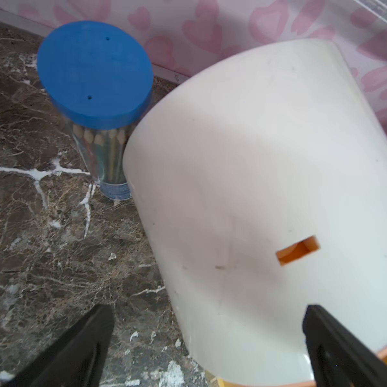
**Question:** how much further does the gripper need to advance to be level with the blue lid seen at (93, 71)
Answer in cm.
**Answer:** Close to 9.4cm.

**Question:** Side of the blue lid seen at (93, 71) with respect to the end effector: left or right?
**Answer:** Left.

